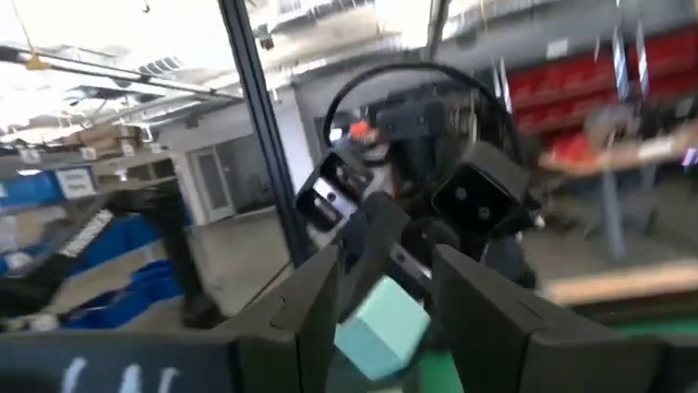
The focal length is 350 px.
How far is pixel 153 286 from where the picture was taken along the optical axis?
10.609 ft

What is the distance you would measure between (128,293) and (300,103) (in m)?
2.86

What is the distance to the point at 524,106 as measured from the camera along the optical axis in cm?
376.7

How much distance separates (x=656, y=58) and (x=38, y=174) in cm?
539.7

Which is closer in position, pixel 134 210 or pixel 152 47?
pixel 134 210

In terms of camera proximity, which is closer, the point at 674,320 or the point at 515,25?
the point at 674,320

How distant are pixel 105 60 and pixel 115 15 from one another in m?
0.65

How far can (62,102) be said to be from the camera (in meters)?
3.66

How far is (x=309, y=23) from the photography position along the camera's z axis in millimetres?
3705

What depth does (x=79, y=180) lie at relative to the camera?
8.790 ft

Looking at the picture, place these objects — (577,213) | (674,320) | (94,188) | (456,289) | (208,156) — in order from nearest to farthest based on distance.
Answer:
1. (456,289)
2. (674,320)
3. (94,188)
4. (577,213)
5. (208,156)

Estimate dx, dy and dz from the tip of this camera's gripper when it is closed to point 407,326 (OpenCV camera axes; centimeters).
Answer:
(1.6, 4.3, 5.8)

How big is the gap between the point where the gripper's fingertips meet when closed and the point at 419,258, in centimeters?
11.9

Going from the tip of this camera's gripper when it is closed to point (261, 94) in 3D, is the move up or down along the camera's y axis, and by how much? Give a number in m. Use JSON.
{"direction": "up", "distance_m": 0.186}

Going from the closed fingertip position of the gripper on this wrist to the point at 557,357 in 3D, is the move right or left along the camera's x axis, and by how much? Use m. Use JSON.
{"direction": "right", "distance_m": 0.020}

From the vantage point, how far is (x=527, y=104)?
147.76 inches

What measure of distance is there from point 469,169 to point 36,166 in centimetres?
320.4

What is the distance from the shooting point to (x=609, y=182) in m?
2.27

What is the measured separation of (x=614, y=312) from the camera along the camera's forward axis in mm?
595

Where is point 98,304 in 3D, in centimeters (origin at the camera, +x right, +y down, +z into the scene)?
(-209.9, 88.0, 291.6)

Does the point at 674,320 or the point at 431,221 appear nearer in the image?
the point at 431,221

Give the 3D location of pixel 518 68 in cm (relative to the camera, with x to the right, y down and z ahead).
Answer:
(184.7, -142.9, 386.2)

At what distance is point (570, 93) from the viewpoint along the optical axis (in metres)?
3.62

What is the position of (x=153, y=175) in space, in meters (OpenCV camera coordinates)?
(-1.976, -0.231, 3.518)

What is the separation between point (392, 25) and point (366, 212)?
4285 mm

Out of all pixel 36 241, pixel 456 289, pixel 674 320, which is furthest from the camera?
pixel 36 241

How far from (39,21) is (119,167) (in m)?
1.36
